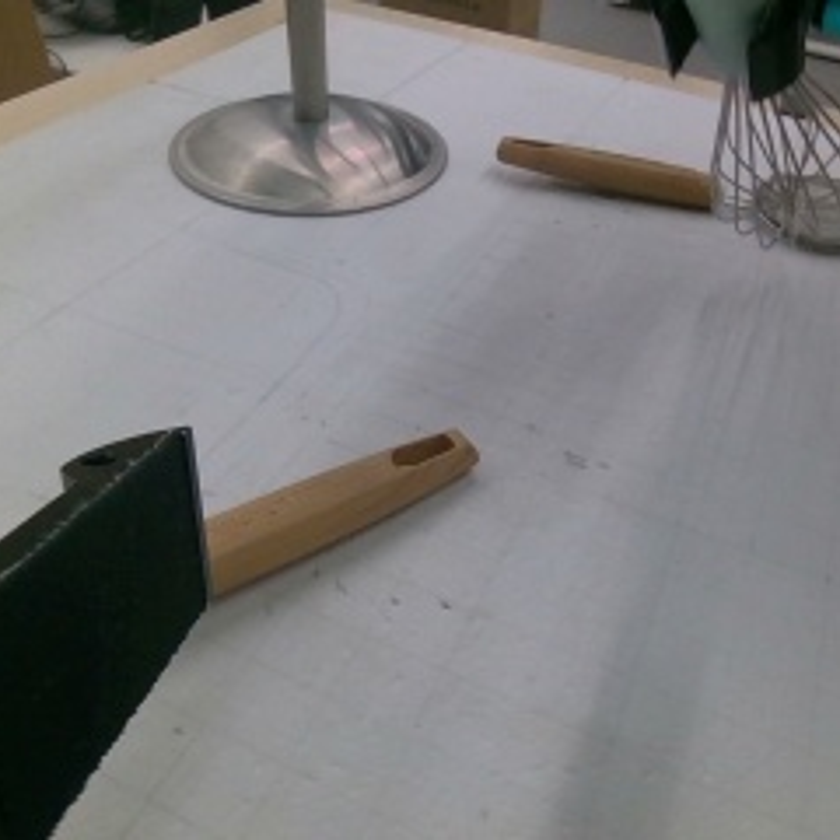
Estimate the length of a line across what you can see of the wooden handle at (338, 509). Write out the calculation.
Physical size: about 2.1 cm
Edges: (322, 475), (352, 538)
Apparent size = sqrt((352 - 322)^2 + (538 - 475)^2) = 70 px
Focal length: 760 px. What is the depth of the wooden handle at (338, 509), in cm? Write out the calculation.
Distance = focal length * physical size / apparent size = 760 * 2.1 / 70 = 22.8 cm
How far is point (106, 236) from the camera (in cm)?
34.2
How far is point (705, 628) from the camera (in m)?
0.222
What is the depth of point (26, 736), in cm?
6.2
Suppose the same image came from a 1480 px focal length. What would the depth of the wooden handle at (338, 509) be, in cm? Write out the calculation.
Distance = focal length * physical size / apparent size = 1480 * 2.1 / 70 = 44.4 cm
